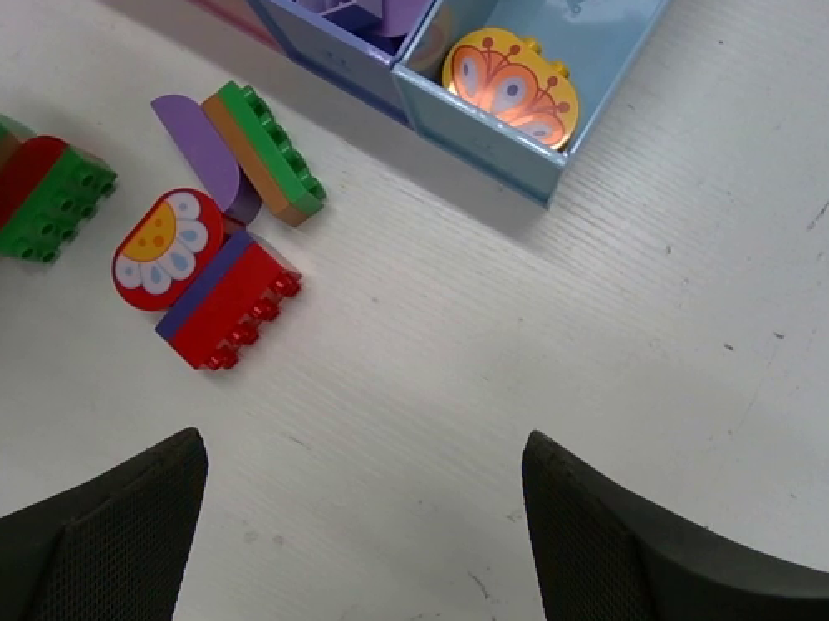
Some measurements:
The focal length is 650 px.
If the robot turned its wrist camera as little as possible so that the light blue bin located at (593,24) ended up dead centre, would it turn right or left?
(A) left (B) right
(B)
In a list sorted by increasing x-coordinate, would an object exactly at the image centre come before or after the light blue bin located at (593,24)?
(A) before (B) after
(A)
